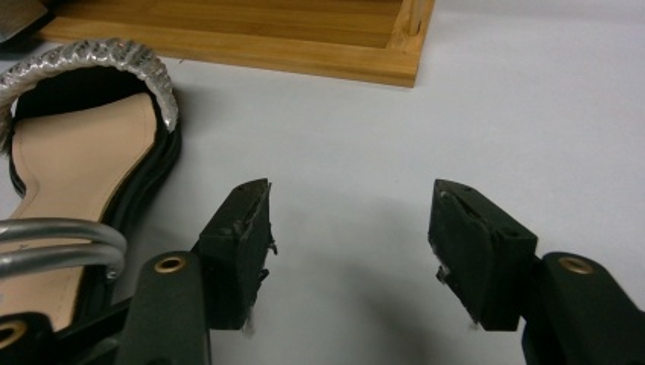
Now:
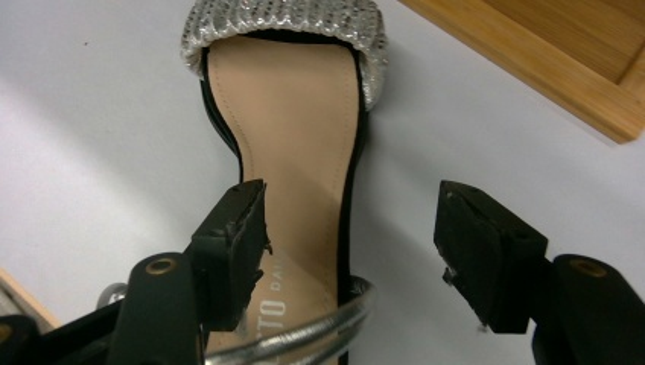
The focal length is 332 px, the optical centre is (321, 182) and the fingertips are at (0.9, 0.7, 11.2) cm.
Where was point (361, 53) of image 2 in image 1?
[148, 85]
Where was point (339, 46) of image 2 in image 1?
[139, 93]
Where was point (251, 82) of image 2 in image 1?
[53, 143]
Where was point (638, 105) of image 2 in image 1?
[405, 54]
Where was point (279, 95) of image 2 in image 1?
[79, 143]
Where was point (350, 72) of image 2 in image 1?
[147, 107]
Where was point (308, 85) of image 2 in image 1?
[108, 129]
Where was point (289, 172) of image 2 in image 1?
[69, 199]
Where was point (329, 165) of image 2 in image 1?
[109, 181]
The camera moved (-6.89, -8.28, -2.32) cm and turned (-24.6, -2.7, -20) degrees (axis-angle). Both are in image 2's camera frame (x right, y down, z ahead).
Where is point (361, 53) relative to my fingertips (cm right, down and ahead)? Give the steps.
Match in image 1: (148, 85)
Lens distortion: small
Corrected for the turn = (148, 85) rotated by (24.6, 2.7, 20) degrees = (202, -173)
Disparity in y = -173 − 53 = -226 px
Pixels from centre = -173 − 182 = -355 px
Depth = (focal length × move down − pixels from centre × move ahead) / disparity = (332 × (-8.28) − (-355) × (-2.32)) / (-226) = (-2748.96 − 823.6) / (-226) = -3572.56 / (-226) = 15.8 cm
Right of the camera = (x − centre x) × depth / focal length = (361 − 321) × 15.8 / 332 = 1.9 cm
Down from the camera = (y − centre y) × depth / focal length = (53 − 182) × 15.8 / 332 = -6.1 cm
From the fingertips = (right, down, depth) − fingertips = (1.9, -6.1, 15.8) − (0.9, 0.7, 11.2) = (1.0, -6.8, 4.6) cm
Is that point where the fingertips would close? no
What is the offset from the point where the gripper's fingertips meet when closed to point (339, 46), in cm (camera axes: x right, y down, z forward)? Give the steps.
Match in image 1: (139, 93)
Lens distortion: small
Corrected for the turn = (139, 93) rotated by (24.6, 2.7, 20) degrees = (189, -164)
Disparity in y = -164 − 46 = -210 px
Pixels from centre = -164 − 182 = -346 px
Depth = (focal length × move down − pixels from centre × move ahead) / disparity = (332 × (-8.28) − (-346) × (-2.32)) / (-210) = (-2748.96 − 802.72) / (-210) = -3551.68 / (-210) = 16.9 cm
Right of the camera = (x − centre x) × depth / focal length = (339 − 321) × 16.9 / 332 = 0.9 cm
Down from the camera = (y − centre y) × depth / focal length = (46 − 182) × 16.9 / 332 = -6.9 cm
From the fingertips = (right, down, depth) − fingertips = (0.9, -6.9, 16.9) − (0.9, 0.7, 11.2) = (0.0, -7.6, 5.7) cm
Is that point where the fingertips would close? no
